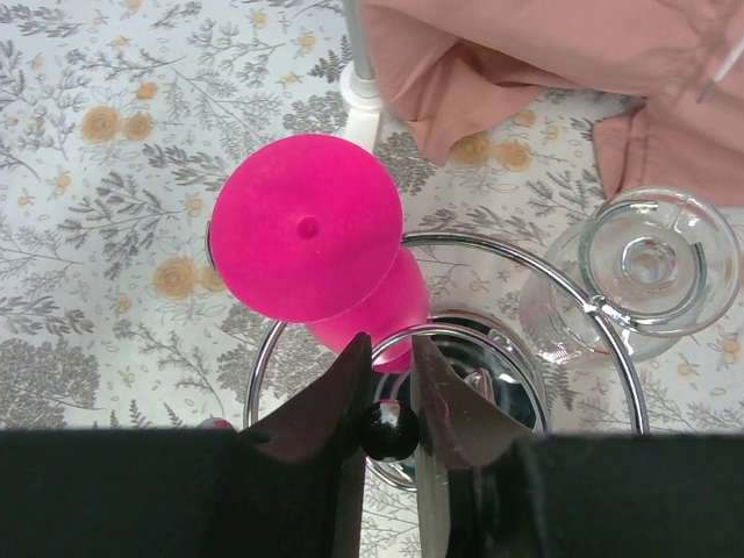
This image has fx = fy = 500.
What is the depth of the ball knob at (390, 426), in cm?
10.8
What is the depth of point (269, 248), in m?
0.192
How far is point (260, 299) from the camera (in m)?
0.185
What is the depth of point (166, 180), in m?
0.470
